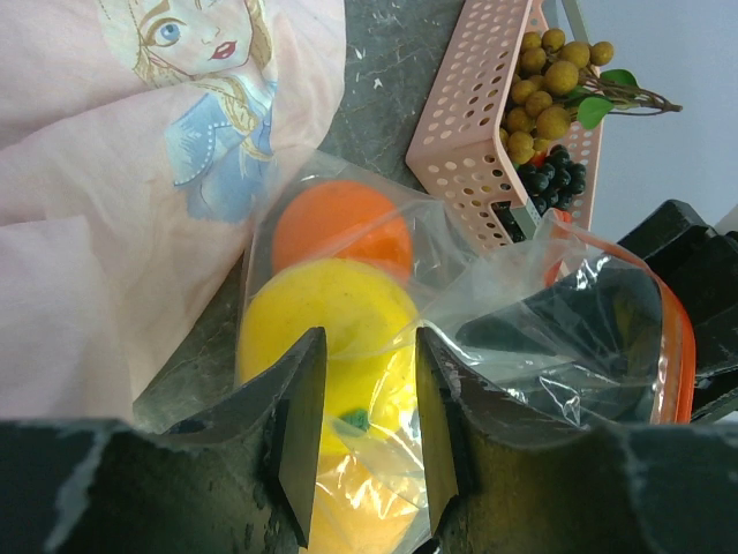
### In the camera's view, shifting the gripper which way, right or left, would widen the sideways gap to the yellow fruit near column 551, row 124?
Left.

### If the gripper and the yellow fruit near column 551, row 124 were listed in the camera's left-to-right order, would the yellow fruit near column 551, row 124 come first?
No.

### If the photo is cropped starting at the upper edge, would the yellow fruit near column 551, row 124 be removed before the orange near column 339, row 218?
Yes.

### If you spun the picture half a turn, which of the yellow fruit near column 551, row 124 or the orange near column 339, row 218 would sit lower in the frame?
The yellow fruit.

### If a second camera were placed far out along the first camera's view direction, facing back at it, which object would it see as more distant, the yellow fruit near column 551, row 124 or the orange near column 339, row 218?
The orange.

